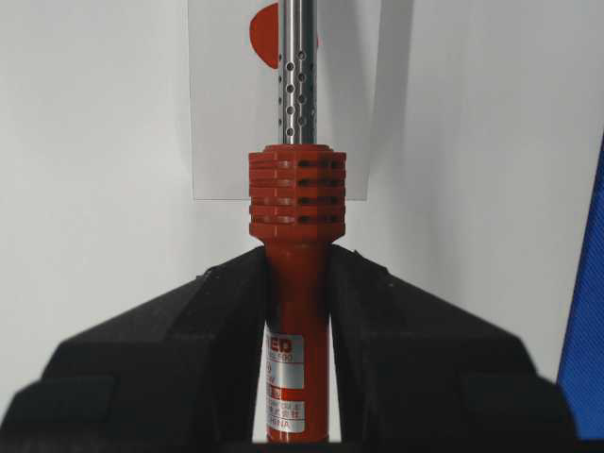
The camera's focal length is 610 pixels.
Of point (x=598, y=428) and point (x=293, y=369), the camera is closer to point (x=293, y=369).
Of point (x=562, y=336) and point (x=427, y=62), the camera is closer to point (x=427, y=62).
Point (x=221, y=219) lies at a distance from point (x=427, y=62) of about 88mm.
